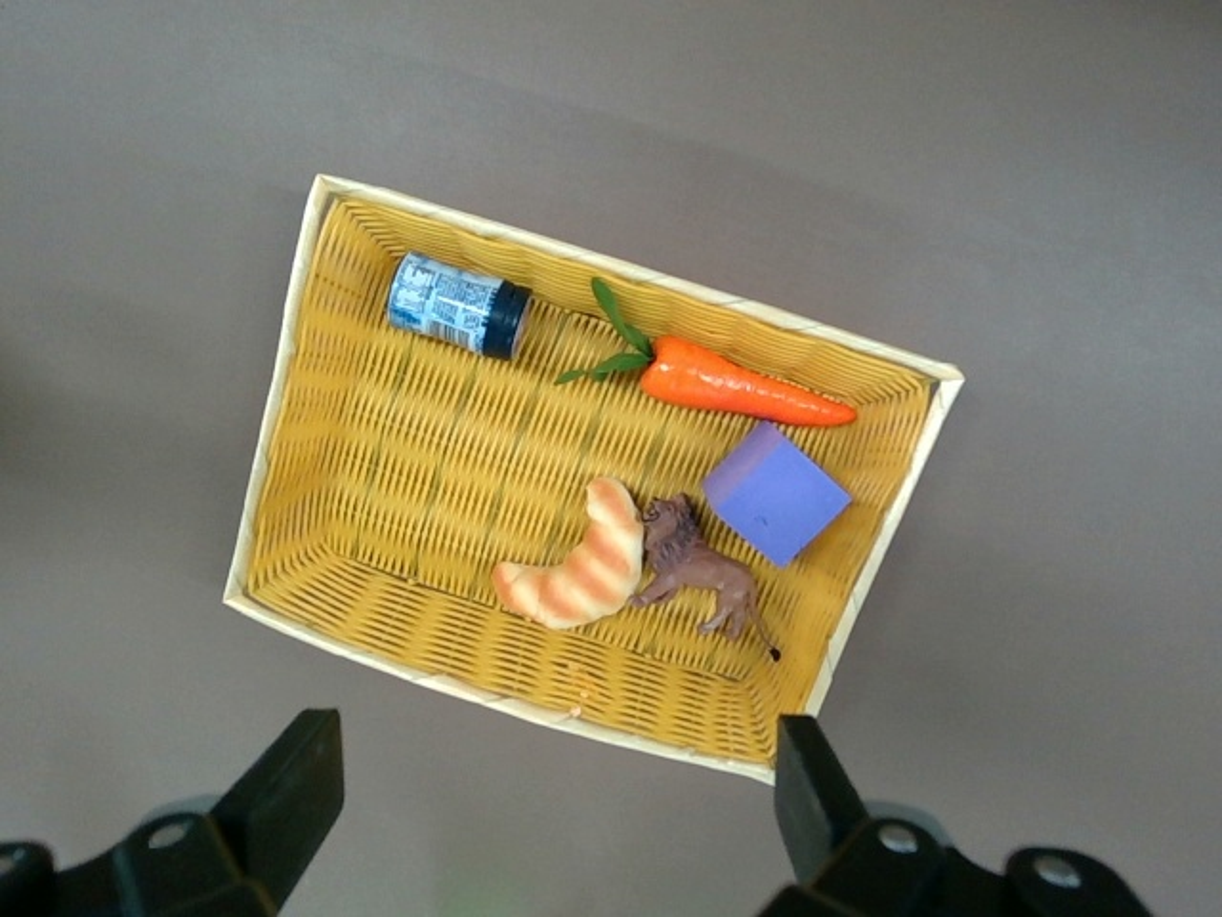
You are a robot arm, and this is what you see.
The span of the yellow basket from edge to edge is 15.0 inches.
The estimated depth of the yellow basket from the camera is 20.1 inches.
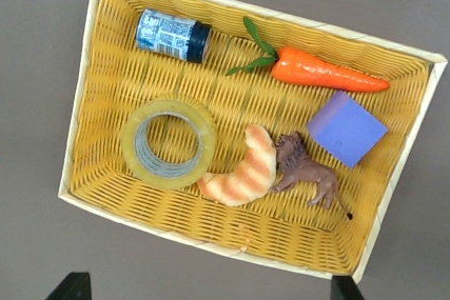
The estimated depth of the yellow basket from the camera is 20.9 inches.
